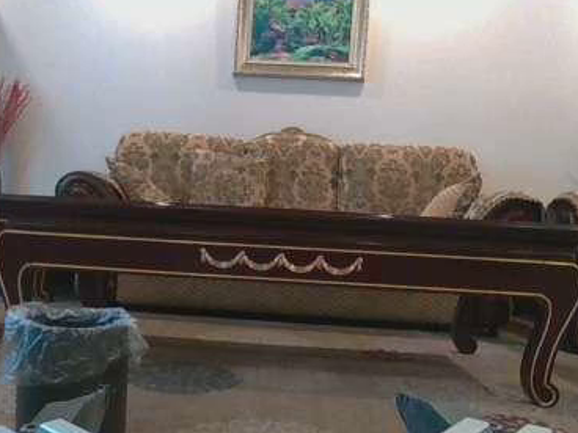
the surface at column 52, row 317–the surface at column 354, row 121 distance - 10ft
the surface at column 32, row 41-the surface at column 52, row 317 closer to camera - the surface at column 52, row 317
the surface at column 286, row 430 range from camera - 5ft
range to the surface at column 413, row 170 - 12ft
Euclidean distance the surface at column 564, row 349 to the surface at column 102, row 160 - 9ft
